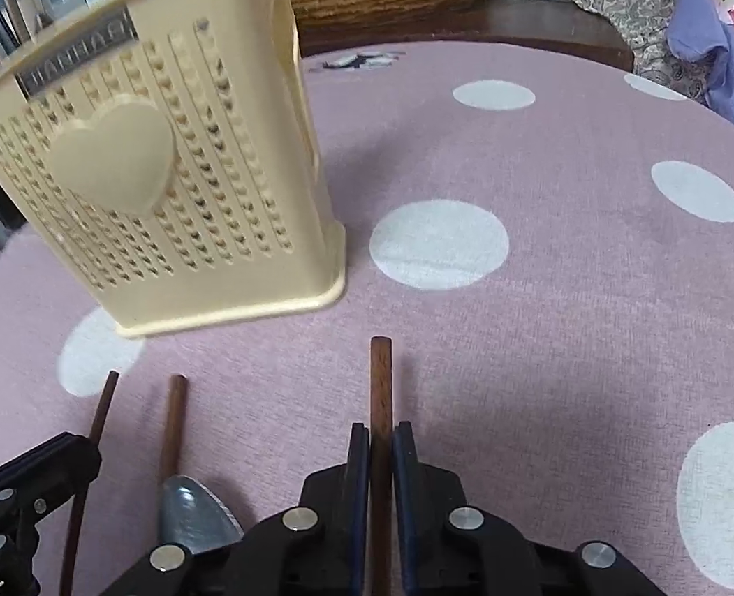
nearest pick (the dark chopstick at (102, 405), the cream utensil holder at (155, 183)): the cream utensil holder
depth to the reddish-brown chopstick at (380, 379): 0.14 m
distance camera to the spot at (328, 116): 0.34 m
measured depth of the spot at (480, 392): 0.15 m
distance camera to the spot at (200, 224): 0.16 m
